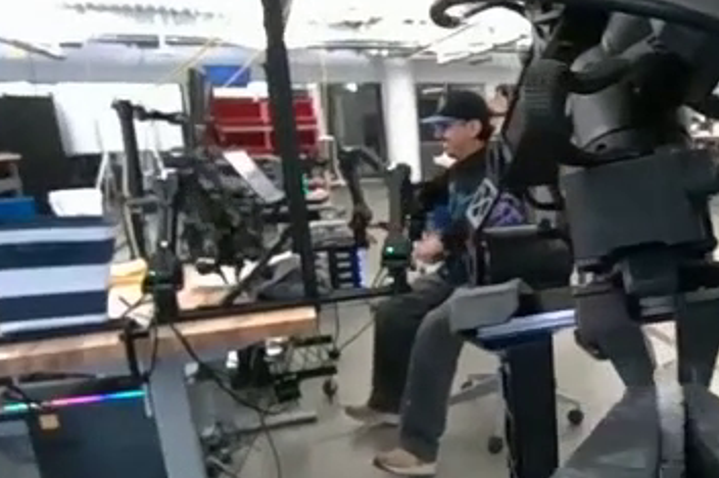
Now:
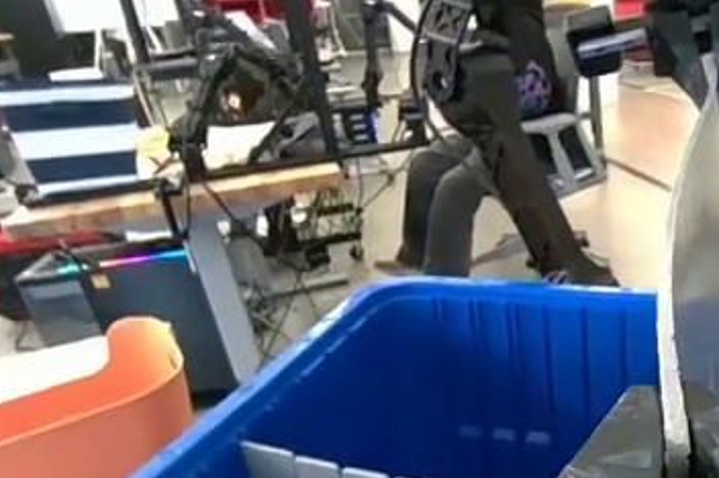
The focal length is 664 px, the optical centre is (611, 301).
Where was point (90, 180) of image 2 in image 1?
[55, 319]
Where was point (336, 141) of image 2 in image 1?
[315, 286]
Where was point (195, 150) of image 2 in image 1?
[169, 291]
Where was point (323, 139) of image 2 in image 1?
[303, 283]
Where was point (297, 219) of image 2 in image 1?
[271, 352]
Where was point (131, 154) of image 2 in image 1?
[102, 293]
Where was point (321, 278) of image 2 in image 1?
[289, 415]
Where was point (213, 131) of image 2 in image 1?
[191, 271]
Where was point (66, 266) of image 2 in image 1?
[14, 404]
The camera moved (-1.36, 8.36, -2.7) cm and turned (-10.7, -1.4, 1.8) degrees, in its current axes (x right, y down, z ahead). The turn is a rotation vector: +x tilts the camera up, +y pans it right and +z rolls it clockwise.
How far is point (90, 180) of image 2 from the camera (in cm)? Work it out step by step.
Same point in image 1: (55, 319)
Lens distortion: too large to triangulate
Depth by eye ≈ 153.7 cm
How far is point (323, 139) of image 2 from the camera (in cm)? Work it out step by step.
Same point in image 1: (303, 283)
Lens distortion: small
With the camera's turn undone = (303, 283) rotated by (10.7, 1.4, -1.8) degrees = (314, 167)
Parallax in y = 167 - 139 = 28 px
Pixels from centre = 167 - 301 = -134 px
Depth = (focal length × move down - pixels from centre × move ahead) / parallax = (664 × 8.36 - (-134) × (-2.7)) / 28 = (5551.04 - 361.8) / 28 = 5189.24 / 28 = 185.3 cm
